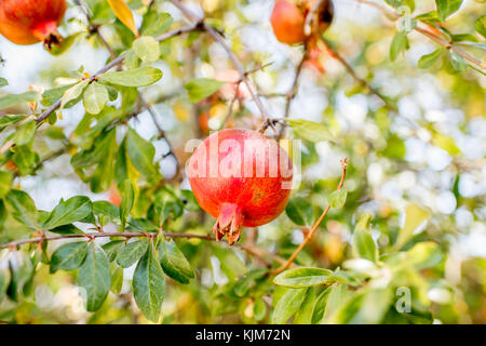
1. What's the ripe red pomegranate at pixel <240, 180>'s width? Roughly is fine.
About 8 cm.
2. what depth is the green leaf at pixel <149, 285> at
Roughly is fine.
About 43 cm.
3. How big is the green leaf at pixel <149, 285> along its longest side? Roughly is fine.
About 6 cm.
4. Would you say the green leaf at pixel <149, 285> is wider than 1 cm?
Yes.
